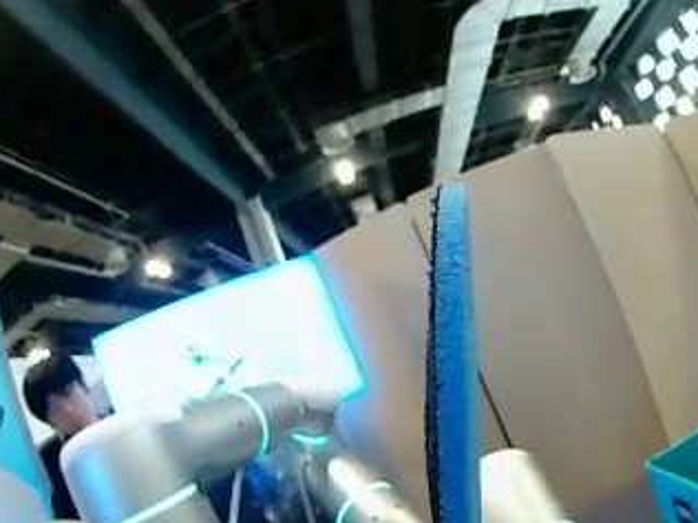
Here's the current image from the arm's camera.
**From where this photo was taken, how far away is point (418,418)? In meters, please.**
1.930 m

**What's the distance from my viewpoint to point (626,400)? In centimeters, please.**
162.1 cm

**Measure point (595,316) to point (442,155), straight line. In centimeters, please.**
477.4 cm

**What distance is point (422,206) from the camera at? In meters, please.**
2.057 m

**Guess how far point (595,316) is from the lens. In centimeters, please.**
171.4 cm

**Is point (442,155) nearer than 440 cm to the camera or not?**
no

